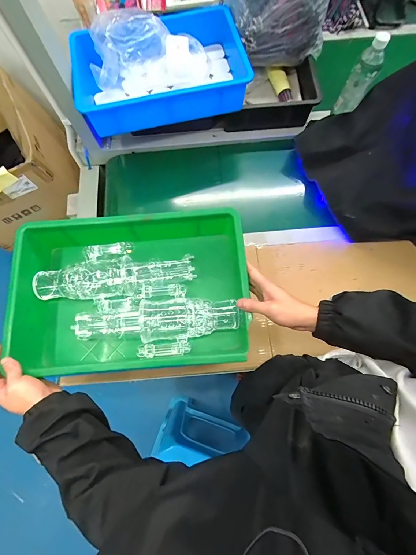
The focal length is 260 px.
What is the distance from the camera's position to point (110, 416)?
1.453 m

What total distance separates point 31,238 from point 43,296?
4.35 inches

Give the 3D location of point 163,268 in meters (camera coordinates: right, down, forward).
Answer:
(-0.087, -0.018, 0.516)

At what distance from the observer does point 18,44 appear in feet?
1.690

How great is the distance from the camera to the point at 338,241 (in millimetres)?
694

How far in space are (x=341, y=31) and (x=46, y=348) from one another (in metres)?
1.300

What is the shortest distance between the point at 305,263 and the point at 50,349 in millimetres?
599

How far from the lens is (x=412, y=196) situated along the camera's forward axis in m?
0.622

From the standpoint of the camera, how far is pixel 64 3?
88.1cm

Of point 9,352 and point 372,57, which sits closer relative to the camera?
point 9,352

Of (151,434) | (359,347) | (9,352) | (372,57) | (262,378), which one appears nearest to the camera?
(359,347)

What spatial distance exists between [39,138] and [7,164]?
0.450m

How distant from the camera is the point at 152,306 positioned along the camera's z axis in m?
0.490

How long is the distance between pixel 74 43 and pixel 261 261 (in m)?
0.711

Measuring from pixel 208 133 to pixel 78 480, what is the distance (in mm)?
844

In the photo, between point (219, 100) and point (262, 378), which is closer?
point (262, 378)

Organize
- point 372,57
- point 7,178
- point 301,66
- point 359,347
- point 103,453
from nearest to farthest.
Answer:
1. point 103,453
2. point 359,347
3. point 372,57
4. point 301,66
5. point 7,178

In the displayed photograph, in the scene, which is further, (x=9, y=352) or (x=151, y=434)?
(x=151, y=434)

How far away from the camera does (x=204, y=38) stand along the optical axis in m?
0.761

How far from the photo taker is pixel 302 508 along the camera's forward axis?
0.194 meters

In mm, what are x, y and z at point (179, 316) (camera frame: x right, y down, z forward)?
(-53, 74, 497)

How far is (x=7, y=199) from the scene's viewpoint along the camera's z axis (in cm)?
94.4

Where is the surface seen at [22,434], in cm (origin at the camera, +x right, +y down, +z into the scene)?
(-24.9, 21.1, 35.7)
